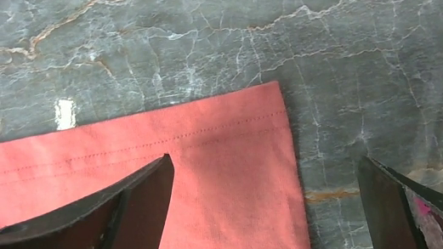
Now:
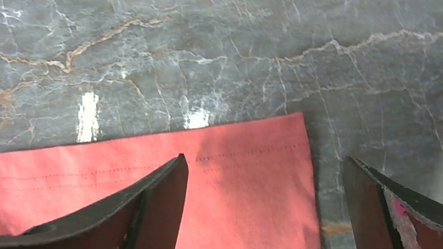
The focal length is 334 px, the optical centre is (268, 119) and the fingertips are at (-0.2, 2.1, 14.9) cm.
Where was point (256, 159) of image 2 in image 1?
[234, 132]
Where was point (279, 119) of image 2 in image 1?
[255, 88]
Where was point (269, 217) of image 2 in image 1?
[252, 191]
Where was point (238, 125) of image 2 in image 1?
[214, 98]
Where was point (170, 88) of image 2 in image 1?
[142, 67]
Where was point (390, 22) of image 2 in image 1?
out of view
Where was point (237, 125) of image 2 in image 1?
[213, 99]
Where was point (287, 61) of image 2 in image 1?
[259, 30]
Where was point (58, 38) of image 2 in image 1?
[19, 23]
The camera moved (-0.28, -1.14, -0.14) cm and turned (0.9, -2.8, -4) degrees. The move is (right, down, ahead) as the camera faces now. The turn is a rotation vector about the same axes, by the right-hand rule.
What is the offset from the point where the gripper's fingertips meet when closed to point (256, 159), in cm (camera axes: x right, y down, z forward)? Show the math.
Same point in image 1: (234, 132)
Lens distortion: small
Corrected for the turn = (234, 132) rotated by (-0.9, 2.8, 4) degrees = (249, 135)
Parallax in y = 135 - 159 = -24 px
Pixels from centre = 135 - 119 = 16 px
Depth = (focal length * move down - pixels from centre * move ahead) / parallax = (334 * (-1.14) - 16 * (-0.14)) / (-24) = (-380.76 - (-2.24)) / (-24) = -378.52 / (-24) = 15.8 cm
Right of the camera = (x - centre x) * depth / focal length = (256 - 268) * 15.8 / 334 = -0.6 cm
Down from the camera = (y - centre y) * depth / focal length = (159 - 119) * 15.8 / 334 = 1.9 cm
Offset = (right, down, depth) - fingertips = (-0.6, 1.9, 15.8) - (-0.2, 2.1, 14.9) = (-0.4, -0.2, 0.9) cm
If I closed now, would that point be between the fingertips? maybe
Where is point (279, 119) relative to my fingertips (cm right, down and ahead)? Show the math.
Same point in image 1: (255, 88)
Lens distortion: small
Corrected for the turn = (255, 88) rotated by (-0.9, 2.8, 4) degrees = (273, 93)
Parallax in y = 93 - 119 = -26 px
Pixels from centre = 93 - 119 = -26 px
Depth = (focal length * move down - pixels from centre * move ahead) / parallax = (334 * (-1.14) - (-26) * (-0.14)) / (-26) = (-380.76 - 3.64) / (-26) = -384.4 / (-26) = 14.8 cm
Right of the camera = (x - centre x) * depth / focal length = (279 - 268) * 14.8 / 334 = 0.5 cm
Down from the camera = (y - centre y) * depth / focal length = (119 - 119) * 14.8 / 334 = 0.0 cm
Offset = (right, down, depth) - fingertips = (0.5, 0.0, 14.8) - (-0.2, 2.1, 14.9) = (0.7, -2.1, -0.1) cm
If I closed now, would that point be between the fingertips? no
